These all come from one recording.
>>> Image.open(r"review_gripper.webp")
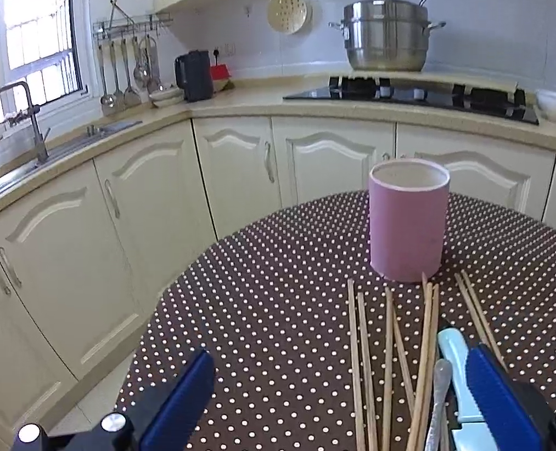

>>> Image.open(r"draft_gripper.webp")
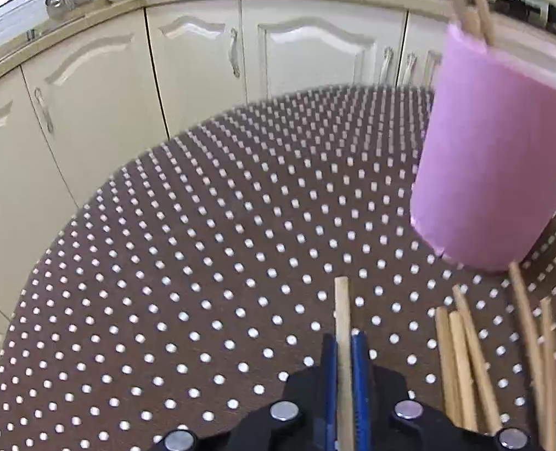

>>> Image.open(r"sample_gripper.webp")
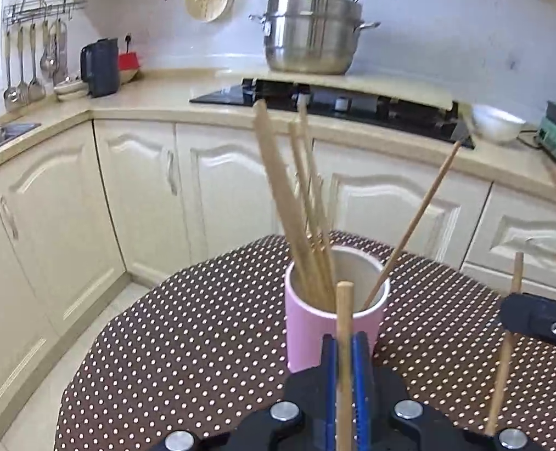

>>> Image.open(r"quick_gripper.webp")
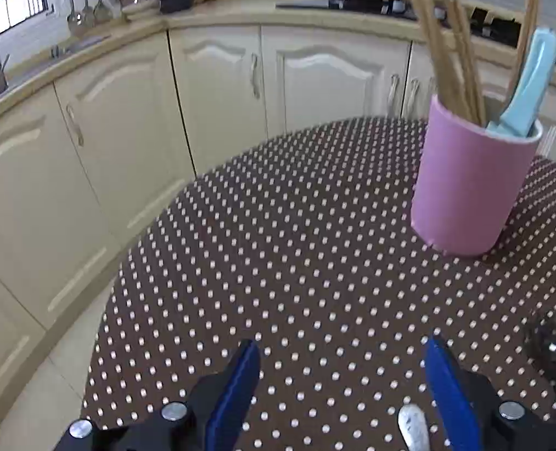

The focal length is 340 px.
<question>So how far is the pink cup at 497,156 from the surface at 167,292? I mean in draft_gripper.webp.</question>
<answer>Approximately 163 mm.</answer>
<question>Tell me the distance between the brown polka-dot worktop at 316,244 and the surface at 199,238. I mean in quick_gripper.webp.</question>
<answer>Approximately 98 mm.</answer>
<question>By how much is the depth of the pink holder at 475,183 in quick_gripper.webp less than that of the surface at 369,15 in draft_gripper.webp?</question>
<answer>379 mm.</answer>
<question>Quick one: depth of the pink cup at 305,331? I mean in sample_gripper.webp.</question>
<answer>Approximately 249 mm.</answer>
